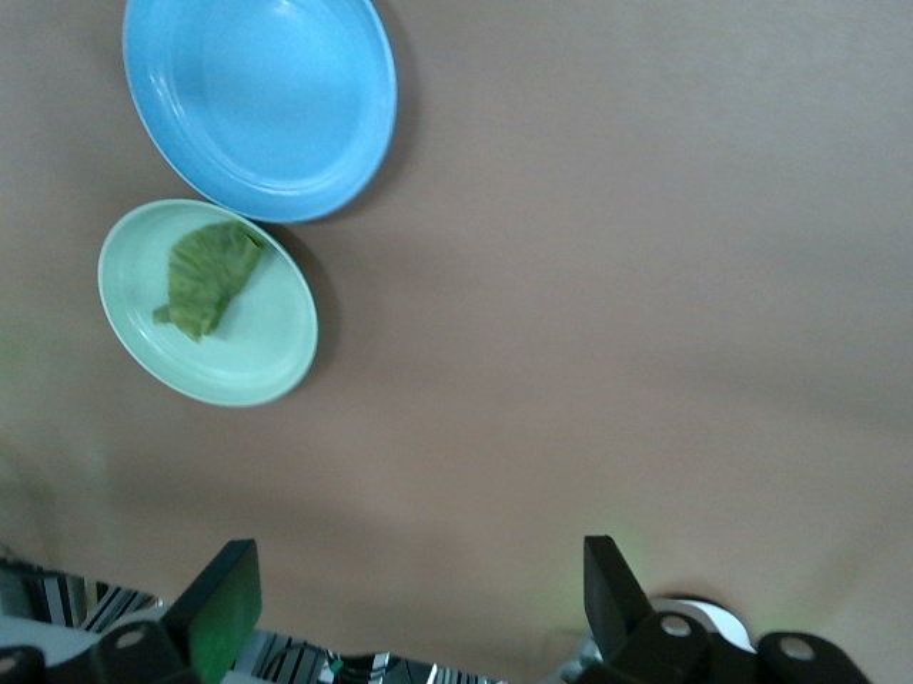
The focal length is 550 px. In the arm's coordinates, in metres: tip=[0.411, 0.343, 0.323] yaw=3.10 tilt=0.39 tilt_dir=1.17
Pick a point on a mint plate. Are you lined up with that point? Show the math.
Mint plate: at (278, 358)
Spot straight below the gripper: (497, 235)
Gap right in the picture ≈ -0.199 m
Gap up in the picture ≈ -0.117 m
Picture right, in the arm's axes = (cos(yaw), sin(yaw)) = (cos(3.10), sin(3.10)) = (-0.999, 0.042)
Picture up, in the arm's axes = (-sin(yaw), cos(yaw)) = (-0.042, -0.999)
Move = gap right × picture right + gap up × picture up = -0.199 × (-0.999, 0.042) + (-0.117) × (-0.042, -0.999) = (0.204, 0.109) m
Target = tip + move = (0.411, 0.343) + (0.204, 0.109) = (0.615, 0.452) m
Length of the move = √(0.204² + 0.109²) = 0.231 m
Lined up (within 0.02 m)? 0.231 ≥ 0.02, so no
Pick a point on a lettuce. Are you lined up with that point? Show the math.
Lettuce: at (207, 278)
Spot straight below the gripper: (497, 235)
Gap right in the picture ≈ -0.245 m
Gap up in the picture ≈ -0.036 m
Picture right, in the arm's axes = (cos(yaw), sin(yaw)) = (cos(3.10), sin(3.10)) = (-0.999, 0.042)
Picture up, in the arm's axes = (-sin(yaw), cos(yaw)) = (-0.042, -0.999)
Move = gap right × picture right + gap up × picture up = -0.245 × (-0.999, 0.042) + (-0.036) × (-0.042, -0.999) = (0.246, 0.026) m
Target = tip + move = (0.411, 0.343) + (0.246, 0.026) = (0.657, 0.369) m
Length of the move = √(0.246² + 0.026²) = 0.247 m
Lined up (within 0.02 m)? 0.247 ≥ 0.02, so no
